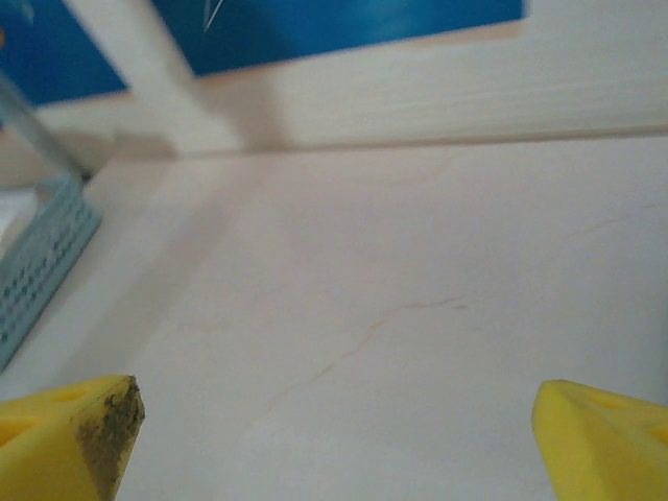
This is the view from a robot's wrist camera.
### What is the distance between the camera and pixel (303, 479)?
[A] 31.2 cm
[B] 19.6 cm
[A] 31.2 cm

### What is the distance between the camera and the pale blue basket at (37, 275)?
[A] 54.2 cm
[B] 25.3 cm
[A] 54.2 cm

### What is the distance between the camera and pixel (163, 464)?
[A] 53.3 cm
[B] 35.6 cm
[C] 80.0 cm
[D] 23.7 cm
[B] 35.6 cm

